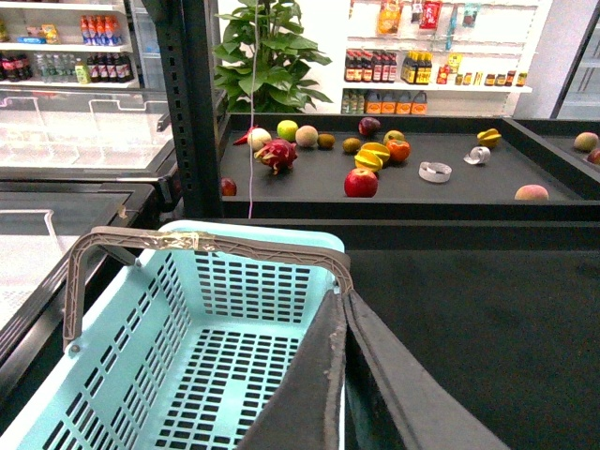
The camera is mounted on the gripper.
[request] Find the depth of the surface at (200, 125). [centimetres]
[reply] approximately 76.2 cm
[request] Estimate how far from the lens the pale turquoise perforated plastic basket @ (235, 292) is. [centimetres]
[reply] approximately 62.9 cm
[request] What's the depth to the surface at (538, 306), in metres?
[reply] approximately 0.743 m
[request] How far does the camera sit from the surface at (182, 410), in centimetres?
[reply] approximately 51.9 cm
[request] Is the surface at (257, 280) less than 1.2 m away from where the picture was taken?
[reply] yep
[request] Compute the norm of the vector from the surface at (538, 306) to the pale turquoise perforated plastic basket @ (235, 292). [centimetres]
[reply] approximately 59.9 cm
